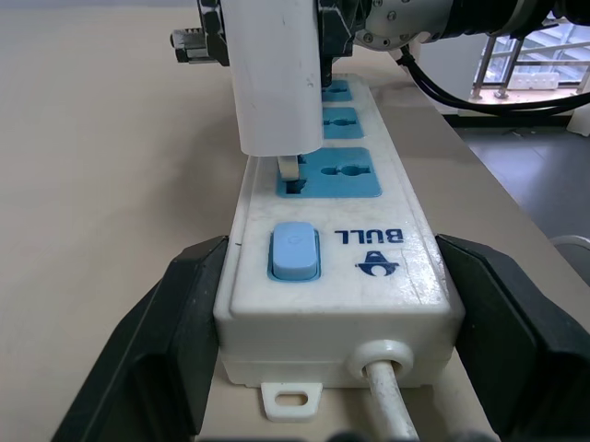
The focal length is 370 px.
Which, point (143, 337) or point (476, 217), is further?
point (476, 217)

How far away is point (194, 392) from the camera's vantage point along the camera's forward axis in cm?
6.9

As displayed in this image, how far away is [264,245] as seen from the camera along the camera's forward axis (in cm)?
9.7

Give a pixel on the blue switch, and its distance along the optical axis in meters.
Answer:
[295,251], 0.090 meters

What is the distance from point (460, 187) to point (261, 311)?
134 millimetres

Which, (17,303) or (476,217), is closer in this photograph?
(17,303)

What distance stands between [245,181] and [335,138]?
1.72 inches

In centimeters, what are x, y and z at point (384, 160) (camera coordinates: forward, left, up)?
(13.3, -3.3, 2.2)

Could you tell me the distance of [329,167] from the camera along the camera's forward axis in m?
0.125

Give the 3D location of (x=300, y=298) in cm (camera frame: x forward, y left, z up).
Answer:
(8.3, -0.1, -1.7)

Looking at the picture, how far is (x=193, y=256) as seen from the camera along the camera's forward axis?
0.279 feet

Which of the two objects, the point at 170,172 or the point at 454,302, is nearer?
the point at 454,302

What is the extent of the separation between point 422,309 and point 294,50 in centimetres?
6.4

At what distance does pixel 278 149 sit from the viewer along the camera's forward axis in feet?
0.315

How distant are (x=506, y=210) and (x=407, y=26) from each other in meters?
0.137

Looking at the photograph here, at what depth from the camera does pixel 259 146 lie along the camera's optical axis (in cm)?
9.5

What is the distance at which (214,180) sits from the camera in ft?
0.575

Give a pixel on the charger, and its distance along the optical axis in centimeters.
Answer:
(276, 74), 8.3 centimeters

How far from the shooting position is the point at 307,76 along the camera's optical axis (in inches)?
3.36

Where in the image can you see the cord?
(387, 406)
